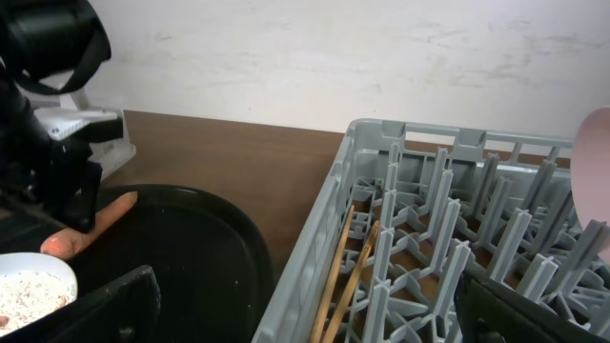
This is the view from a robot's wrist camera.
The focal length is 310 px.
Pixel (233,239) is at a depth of 35cm.
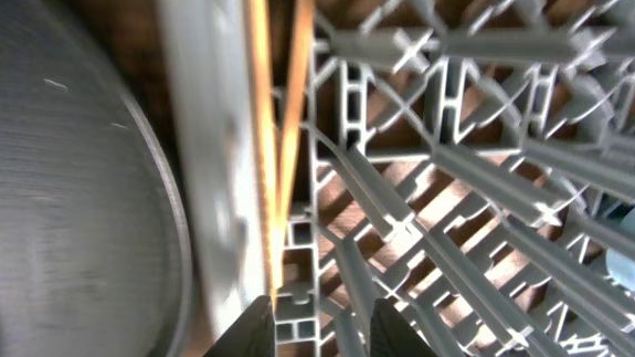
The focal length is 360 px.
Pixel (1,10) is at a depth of 15cm.
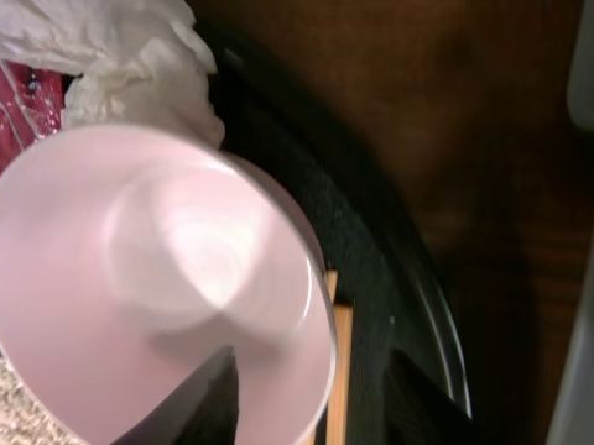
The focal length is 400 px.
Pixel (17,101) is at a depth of 15cm.
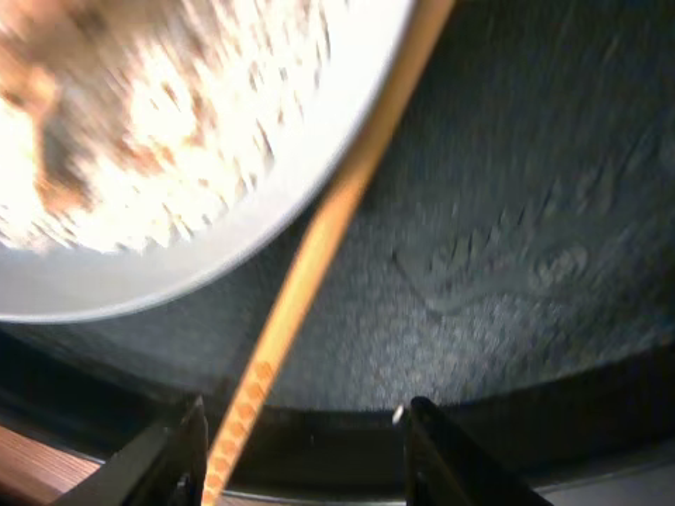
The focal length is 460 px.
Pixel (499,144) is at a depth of 11cm.
